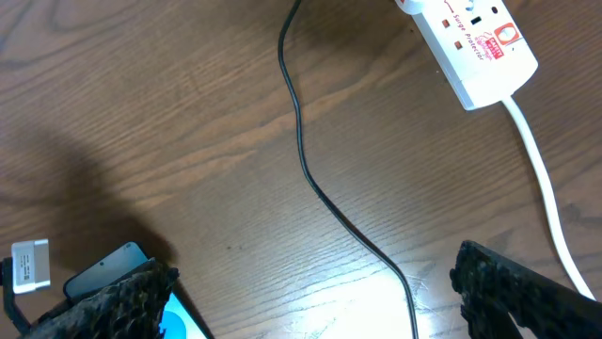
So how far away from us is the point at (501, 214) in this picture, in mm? 290 mm
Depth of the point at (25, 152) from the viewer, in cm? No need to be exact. 37 cm
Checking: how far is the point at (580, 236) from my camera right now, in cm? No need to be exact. 28 cm
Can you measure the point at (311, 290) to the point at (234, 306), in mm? 88 mm
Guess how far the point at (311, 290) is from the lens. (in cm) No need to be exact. 32 cm
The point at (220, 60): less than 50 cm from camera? Yes
